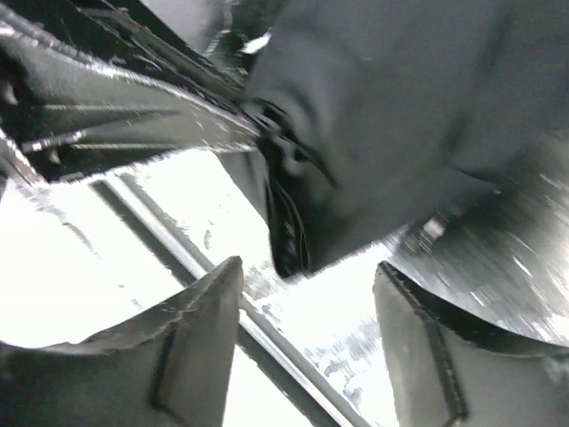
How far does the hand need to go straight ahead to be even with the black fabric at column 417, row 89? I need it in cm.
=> 3.2
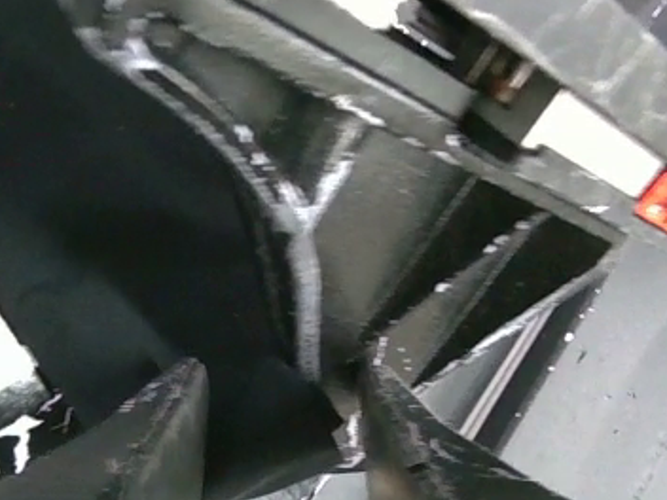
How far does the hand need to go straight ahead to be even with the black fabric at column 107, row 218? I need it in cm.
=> 3.8
